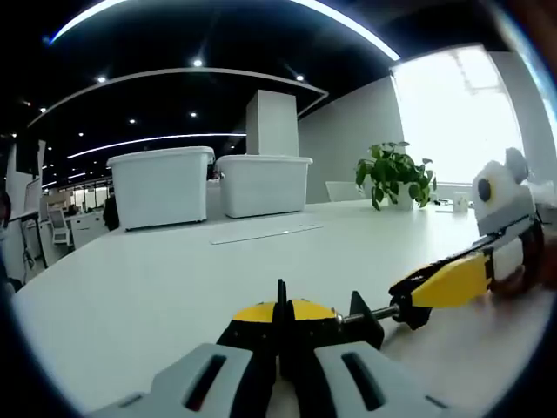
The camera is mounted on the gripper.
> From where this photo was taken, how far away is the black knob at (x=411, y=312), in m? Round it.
0.09 m
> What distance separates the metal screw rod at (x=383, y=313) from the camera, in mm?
87 mm
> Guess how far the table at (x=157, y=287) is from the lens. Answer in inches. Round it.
7 in
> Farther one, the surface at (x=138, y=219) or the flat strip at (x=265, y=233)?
the surface at (x=138, y=219)
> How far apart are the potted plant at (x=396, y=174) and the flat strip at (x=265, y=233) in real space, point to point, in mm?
609 mm
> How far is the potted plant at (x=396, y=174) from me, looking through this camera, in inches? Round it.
26 in
